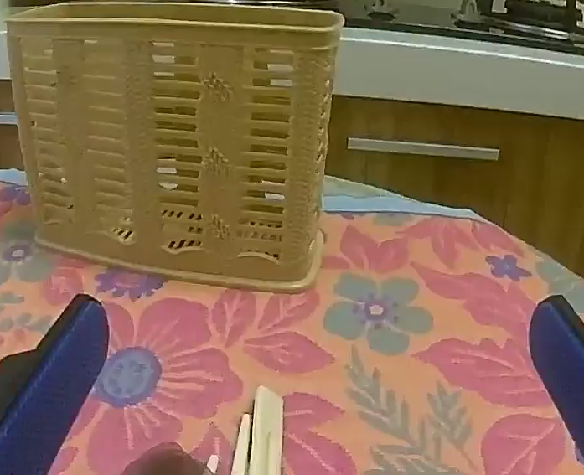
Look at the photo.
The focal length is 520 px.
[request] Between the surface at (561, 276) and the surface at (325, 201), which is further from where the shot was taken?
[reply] the surface at (325, 201)
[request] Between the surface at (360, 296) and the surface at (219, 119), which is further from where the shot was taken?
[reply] the surface at (360, 296)
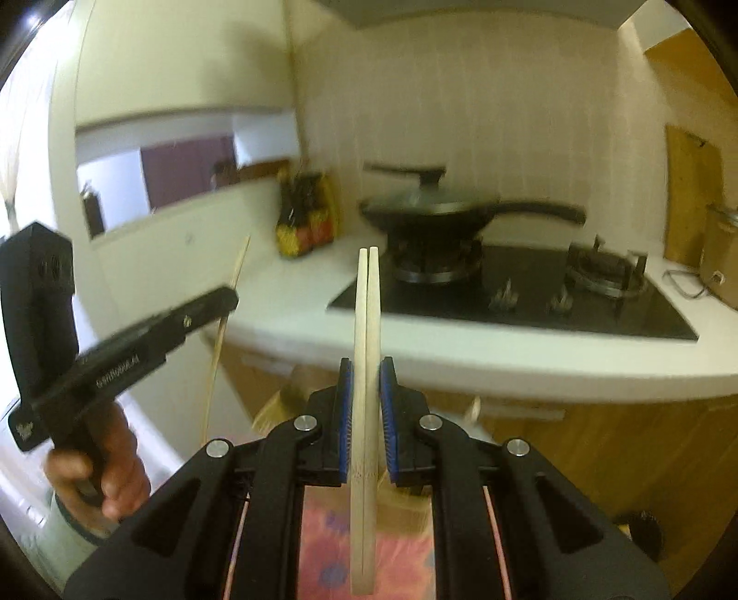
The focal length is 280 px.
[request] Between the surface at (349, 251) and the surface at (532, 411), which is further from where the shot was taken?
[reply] the surface at (349, 251)
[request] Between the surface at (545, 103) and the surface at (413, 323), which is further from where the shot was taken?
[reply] the surface at (545, 103)
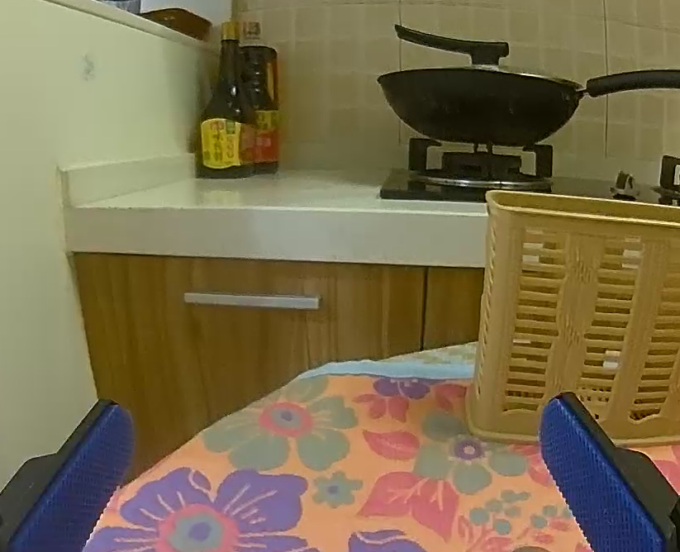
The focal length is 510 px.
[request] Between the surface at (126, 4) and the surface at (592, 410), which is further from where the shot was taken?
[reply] the surface at (126, 4)
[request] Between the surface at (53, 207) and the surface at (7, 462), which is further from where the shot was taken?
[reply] the surface at (53, 207)
